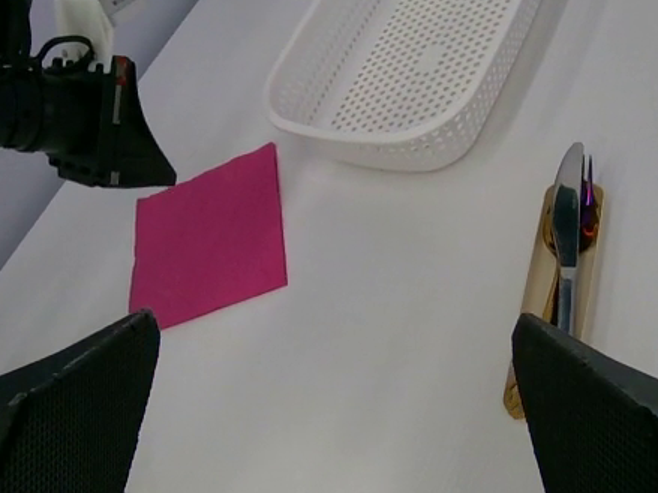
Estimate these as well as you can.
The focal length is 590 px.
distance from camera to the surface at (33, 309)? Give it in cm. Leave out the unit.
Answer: 74.5
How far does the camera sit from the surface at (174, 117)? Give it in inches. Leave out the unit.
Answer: 32.3
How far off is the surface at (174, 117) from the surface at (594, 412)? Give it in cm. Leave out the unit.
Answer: 79.6
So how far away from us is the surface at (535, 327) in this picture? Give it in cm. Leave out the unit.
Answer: 13.1
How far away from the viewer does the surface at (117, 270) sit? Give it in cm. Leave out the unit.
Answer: 70.9
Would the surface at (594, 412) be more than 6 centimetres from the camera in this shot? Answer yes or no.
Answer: yes
